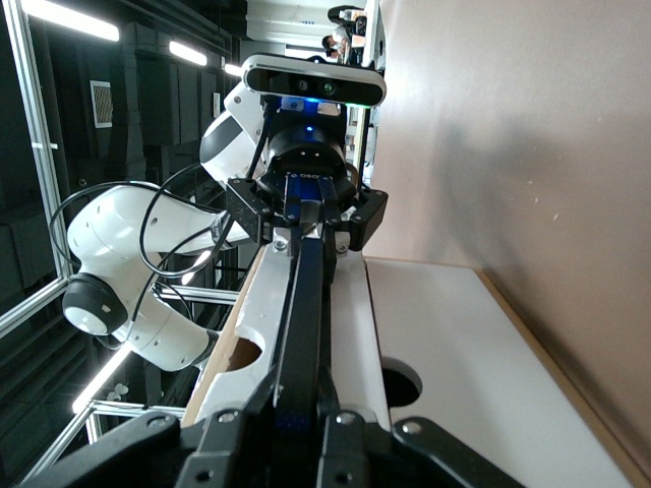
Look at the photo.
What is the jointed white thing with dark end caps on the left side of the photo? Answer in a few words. A robot arm
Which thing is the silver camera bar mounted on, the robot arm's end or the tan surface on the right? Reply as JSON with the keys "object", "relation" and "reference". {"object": "silver camera bar", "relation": "on", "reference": "robot arm's end"}
How far from the camera would you say pixel [407, 453] is, in mm? 103 millimetres
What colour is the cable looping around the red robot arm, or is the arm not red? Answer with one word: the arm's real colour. White
Distance, pixel [427, 83] to the bar at [303, 306], in mm? 593 millimetres
Depth reading at the bar at [303, 306], in mm? 179 millimetres
Depth to pixel [242, 313], please. In mm, please. 222 millimetres
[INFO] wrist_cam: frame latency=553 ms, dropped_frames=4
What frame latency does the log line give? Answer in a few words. 553 ms
